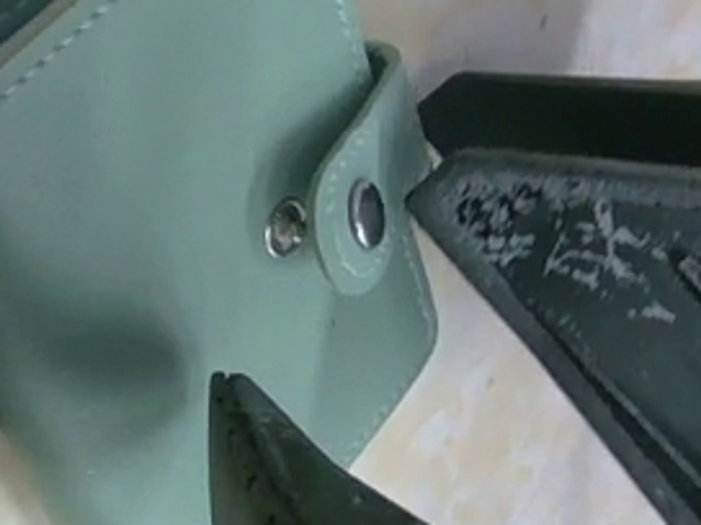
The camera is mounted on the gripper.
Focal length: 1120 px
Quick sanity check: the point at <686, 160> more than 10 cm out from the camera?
Yes
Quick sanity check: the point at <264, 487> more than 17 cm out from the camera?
No
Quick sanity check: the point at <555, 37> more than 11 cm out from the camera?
Yes
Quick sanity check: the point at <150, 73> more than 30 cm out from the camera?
No
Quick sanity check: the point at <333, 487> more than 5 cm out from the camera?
Yes
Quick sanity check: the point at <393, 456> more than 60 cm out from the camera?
No
